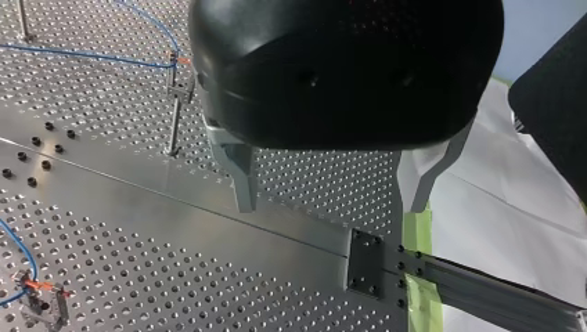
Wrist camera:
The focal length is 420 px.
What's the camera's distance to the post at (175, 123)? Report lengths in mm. 573
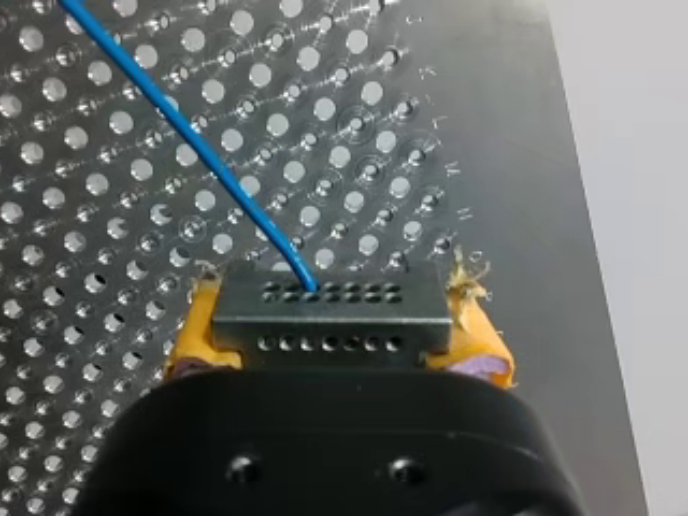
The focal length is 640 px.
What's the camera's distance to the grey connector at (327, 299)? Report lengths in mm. 122
